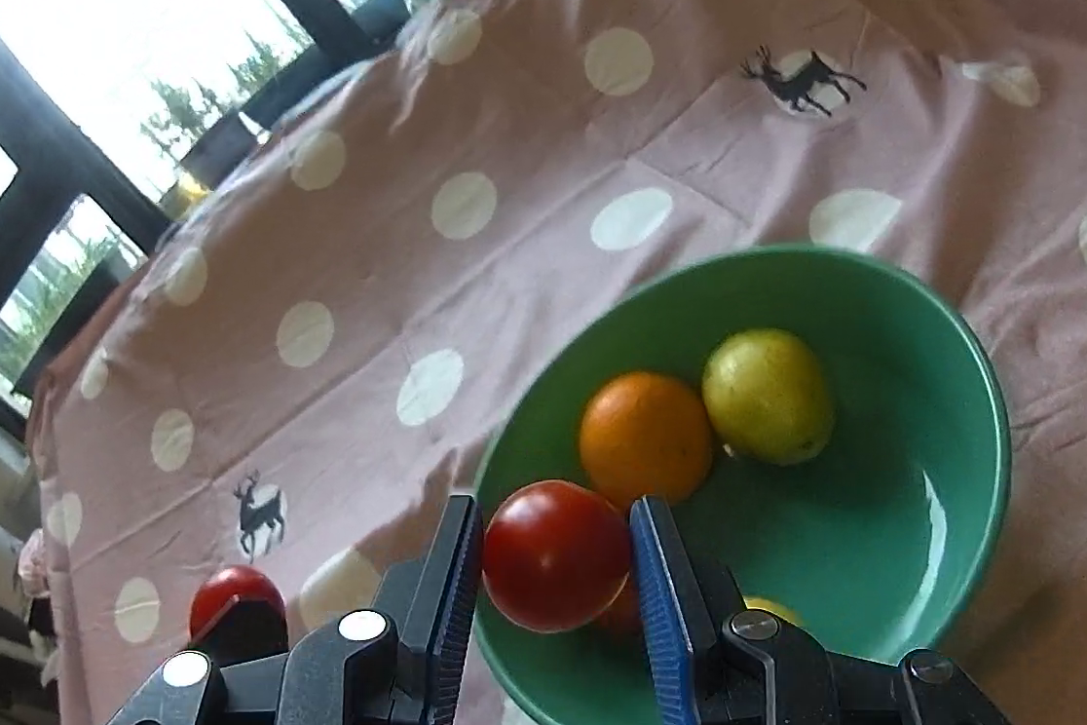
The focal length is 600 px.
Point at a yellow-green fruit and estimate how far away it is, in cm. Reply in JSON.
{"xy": [768, 396], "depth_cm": 23.2}
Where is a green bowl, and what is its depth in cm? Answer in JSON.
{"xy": [964, 364], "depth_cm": 16.3}
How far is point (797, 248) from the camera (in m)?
0.228
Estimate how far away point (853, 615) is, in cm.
19.4
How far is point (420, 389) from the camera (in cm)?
45.7
